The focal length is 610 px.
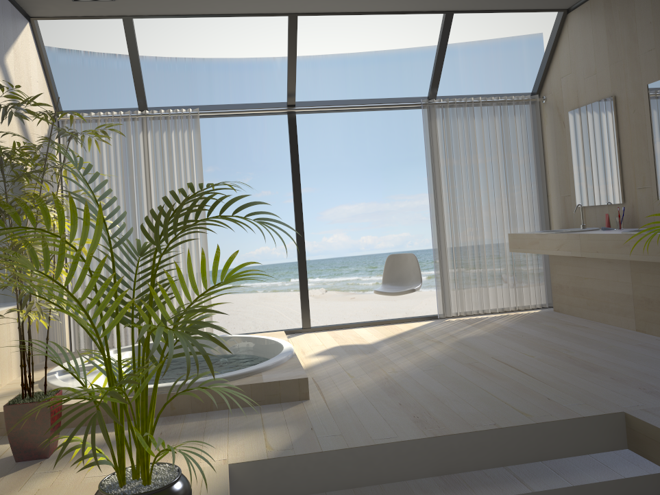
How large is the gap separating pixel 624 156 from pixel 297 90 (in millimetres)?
12011

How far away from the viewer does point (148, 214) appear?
17.6 ft

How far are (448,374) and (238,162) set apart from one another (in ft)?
41.4

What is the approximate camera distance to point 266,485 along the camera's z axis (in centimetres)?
264

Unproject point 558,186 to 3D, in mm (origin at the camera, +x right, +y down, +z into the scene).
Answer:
(2193, -582, 5786)

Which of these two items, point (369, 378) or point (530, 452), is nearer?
point (530, 452)

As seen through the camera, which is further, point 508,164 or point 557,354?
point 508,164

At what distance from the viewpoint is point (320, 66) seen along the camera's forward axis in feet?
52.0

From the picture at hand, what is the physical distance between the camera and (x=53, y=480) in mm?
2579

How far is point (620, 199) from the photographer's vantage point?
4.85 m

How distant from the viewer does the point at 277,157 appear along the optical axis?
52.0ft

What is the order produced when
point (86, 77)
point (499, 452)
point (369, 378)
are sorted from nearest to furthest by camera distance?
point (499, 452) < point (369, 378) < point (86, 77)

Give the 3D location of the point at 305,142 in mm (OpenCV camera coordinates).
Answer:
(-654, -2766, 15904)

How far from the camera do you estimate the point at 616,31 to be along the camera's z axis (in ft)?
15.4

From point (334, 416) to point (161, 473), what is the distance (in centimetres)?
133

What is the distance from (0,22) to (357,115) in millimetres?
12447

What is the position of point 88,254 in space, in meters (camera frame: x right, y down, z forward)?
(-0.71, 0.02, 1.79)

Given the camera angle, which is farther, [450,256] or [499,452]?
[450,256]

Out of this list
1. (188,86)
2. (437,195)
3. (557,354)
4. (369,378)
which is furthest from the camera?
(188,86)

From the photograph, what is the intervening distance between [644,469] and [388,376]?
1558mm

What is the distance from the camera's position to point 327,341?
5195mm

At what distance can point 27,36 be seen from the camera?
180 inches

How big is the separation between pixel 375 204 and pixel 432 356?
11.8 meters
